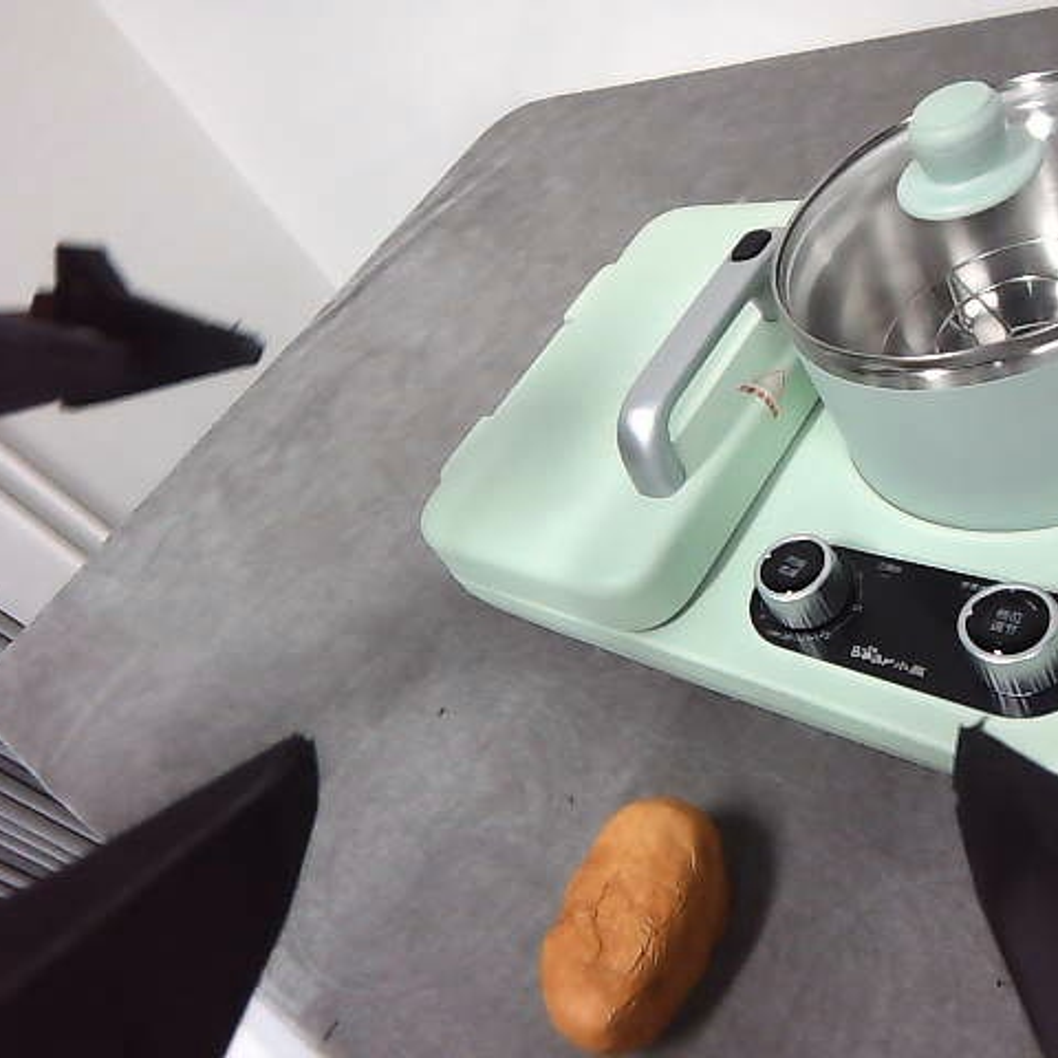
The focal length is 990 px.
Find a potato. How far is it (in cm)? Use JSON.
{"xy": [633, 935], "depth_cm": 35.6}
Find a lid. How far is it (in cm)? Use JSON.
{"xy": [1017, 221], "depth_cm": 36.4}
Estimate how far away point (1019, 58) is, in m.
0.68
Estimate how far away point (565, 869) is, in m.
0.44
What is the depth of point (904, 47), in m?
0.76
